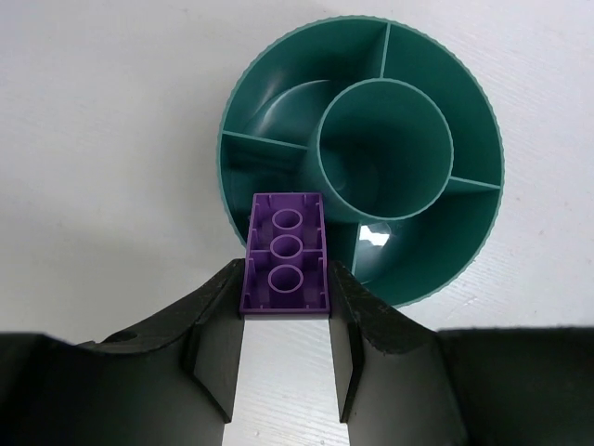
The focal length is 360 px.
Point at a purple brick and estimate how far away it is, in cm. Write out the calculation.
Position in the image: (285, 281)
Edges: (246, 253), (325, 253)
Span in the image = 325 − 246 = 79 px
Actual span ≈ 3.1 cm
Depth = focal length × actual span ÷ span in the image = 360 × 3.1 ÷ 79 = 14.1 cm
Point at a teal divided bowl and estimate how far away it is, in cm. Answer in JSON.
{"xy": [355, 111], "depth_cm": 18.4}
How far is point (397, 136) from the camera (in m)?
0.196
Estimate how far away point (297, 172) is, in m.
0.203
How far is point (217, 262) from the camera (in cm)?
25.9
